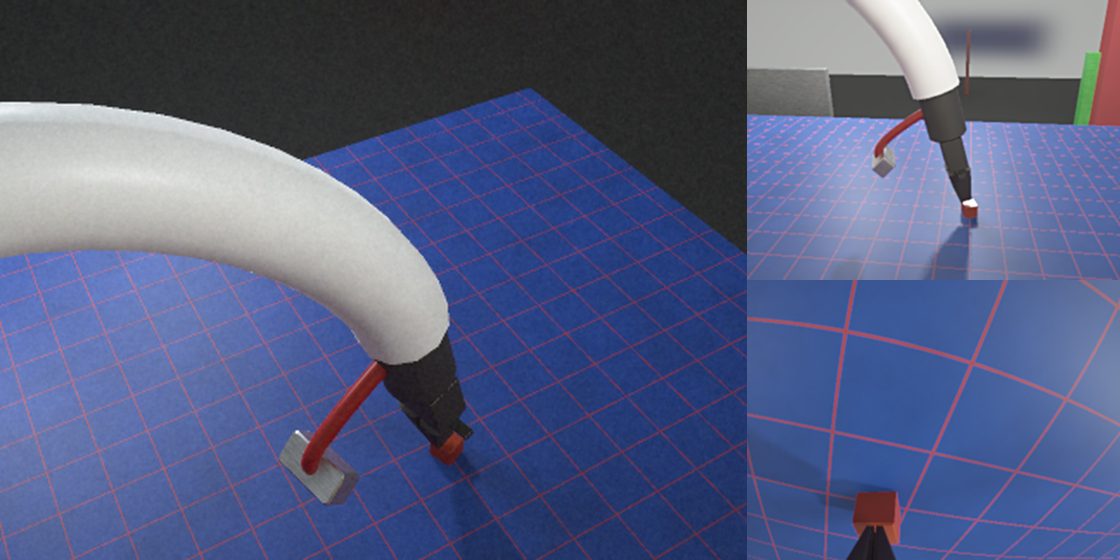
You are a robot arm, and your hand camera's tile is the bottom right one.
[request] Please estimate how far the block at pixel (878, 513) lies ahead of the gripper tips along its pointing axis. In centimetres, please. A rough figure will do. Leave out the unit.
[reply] 1
